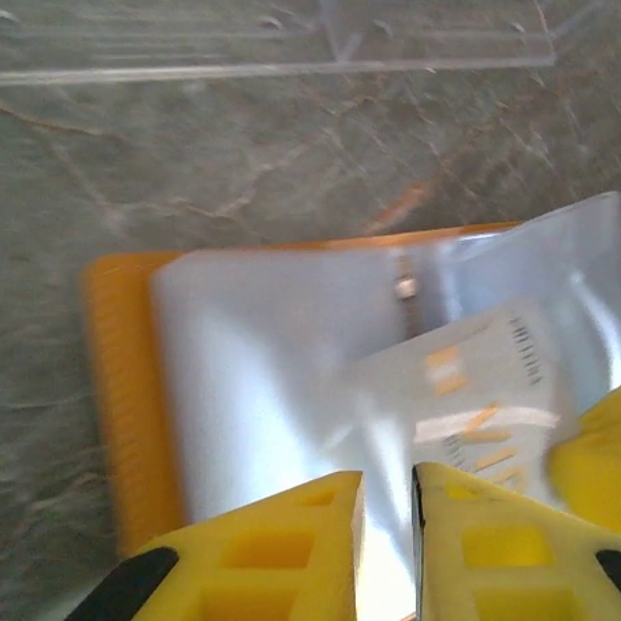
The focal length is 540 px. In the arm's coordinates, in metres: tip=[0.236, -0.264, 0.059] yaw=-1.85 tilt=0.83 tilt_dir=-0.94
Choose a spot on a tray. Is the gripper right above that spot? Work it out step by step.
Tray: pixel (225, 33)
Where the gripper would land: (306, 470)
Offset right in the image ~ -0.020 m
Offset up in the image ~ 0.110 m
Image right, in the arm's axes = (cos(yaw), sin(yaw)) = (cos(-1.85), sin(-1.85)) = (-0.276, -0.961)
Image up, in the arm's axes = (-sin(yaw), cos(yaw)) = (0.961, -0.276)
Move = offset right * image right + offset up * image up = -0.020 * (-0.276, -0.961) + 0.110 * (0.961, -0.276) = (0.111, -0.011) m
Goal = tip + move = (0.236, -0.264) + (0.111, -0.011) = (0.347, -0.275) m
Distance to move = sqrt(0.111**2 + (-0.011)**2) = 0.112 m
Lined up (within 0.02 m)? 0.112 >= 0.02, so no
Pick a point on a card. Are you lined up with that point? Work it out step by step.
Card: pixel (478, 376)
Where the gripper would land: (306, 470)
Offset right in the image ~ 0.042 m
Offset up in the image ~ 0.021 m
Image right, in the arm's axes = (cos(yaw), sin(yaw)) = (cos(-1.85), sin(-1.85)) = (-0.276, -0.961)
Image up, in the arm's axes = (-sin(yaw), cos(yaw)) = (0.961, -0.276)
Move = offset right * image right + offset up * image up = 0.042 * (-0.276, -0.961) + 0.021 * (0.961, -0.276) = (0.009, -0.046) m
Goal = tip + move = (0.236, -0.264) + (0.009, -0.046) = (0.245, -0.310) m
Distance to move = sqrt(0.009**2 + (-0.046)**2) = 0.047 m
Lined up (within 0.02 m)? 0.047 >= 0.02, so no
